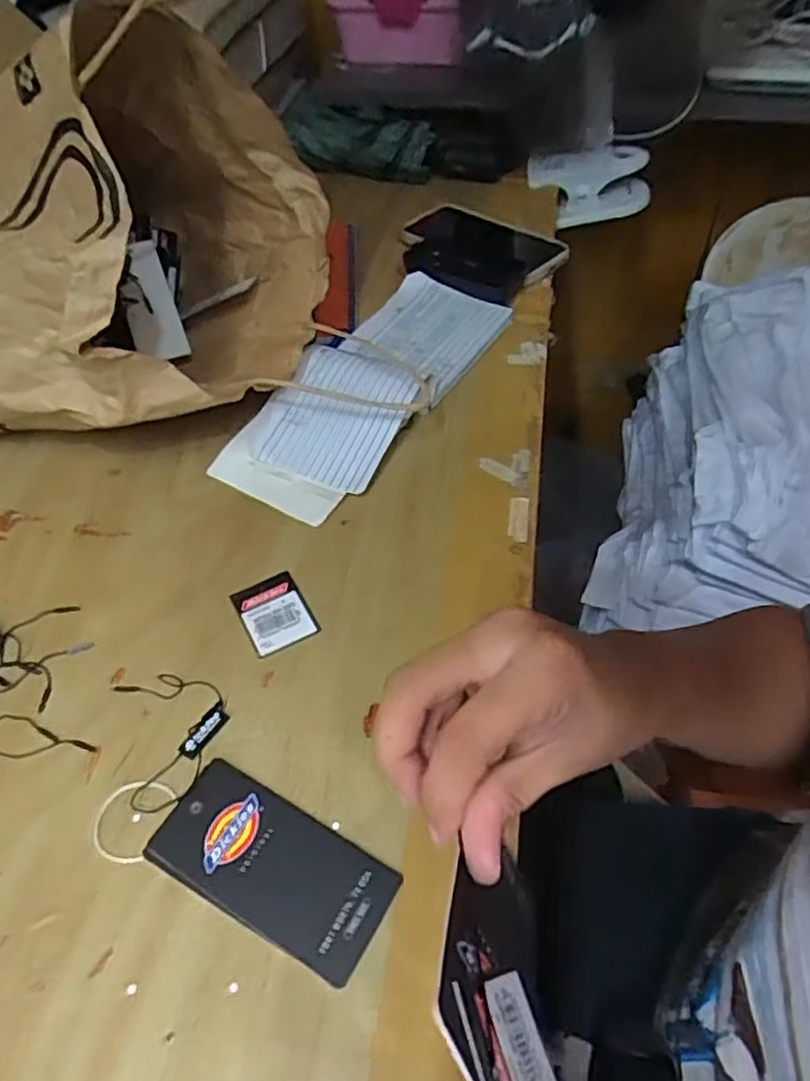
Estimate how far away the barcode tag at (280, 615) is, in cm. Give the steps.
Opposite edges: (260, 582), (291, 646)
Real span ≈ 4.1 cm
Apparent span = √((291 - 260)² + (646 - 582)²) = 71 px
Focal length ≈ 680 px
Depth = focal length × real span / apparent span = 680 × 4.1 / 71 = 39.3 cm
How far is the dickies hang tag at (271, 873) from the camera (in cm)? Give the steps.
Opposite edges: (177, 803), (375, 935)
Real span ≈ 10.7 cm
Apparent span = √((375 - 177)² + (935 - 803)²) = 238 px
Depth = focal length × real span / apparent span = 680 × 10.7 / 238 = 30.6 cm
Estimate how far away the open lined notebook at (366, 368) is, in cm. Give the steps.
Opposite edges: (450, 288), (265, 503)
Real span ≈ 21.6 cm
Apparent span = √((450 - 265)² + (503 - 288)²) = 284 px
Depth = focal length × real span / apparent span = 680 × 21.6 / 284 = 51.7 cm
